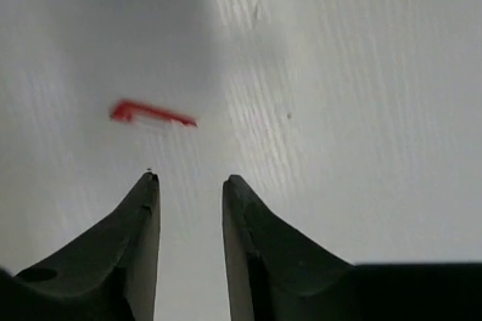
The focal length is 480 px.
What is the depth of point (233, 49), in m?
0.274
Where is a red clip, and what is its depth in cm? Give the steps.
Location: (124, 111)
Edges: (111, 110), (184, 114)
Span in pixels = √((184 - 111)² + (114 - 110)²) = 73 px
Actual span ≈ 4.3 cm
Distance = focal length · actual span / span in pixels = 480 · 4.3 / 73 = 28.3 cm
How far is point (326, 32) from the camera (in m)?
0.273
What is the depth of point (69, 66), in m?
0.275
